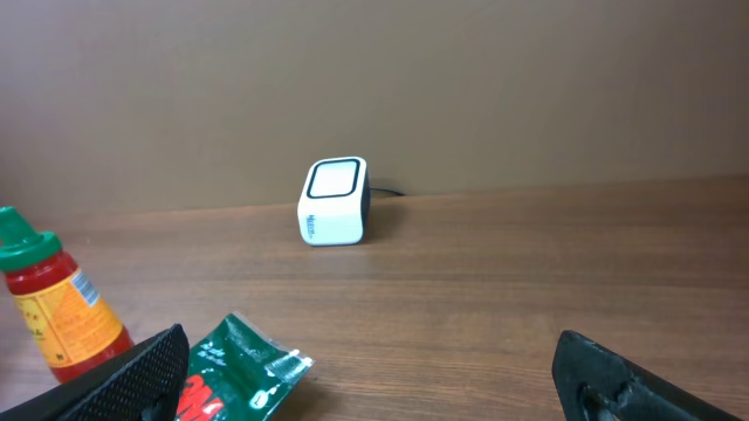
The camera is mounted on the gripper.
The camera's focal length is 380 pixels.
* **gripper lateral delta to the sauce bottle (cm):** left by 24.4
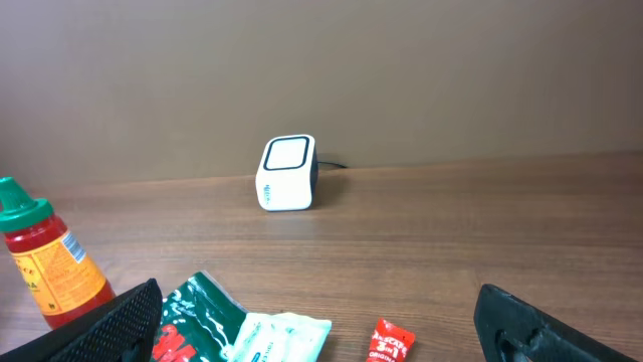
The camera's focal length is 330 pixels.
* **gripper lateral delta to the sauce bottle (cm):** left by 24.5
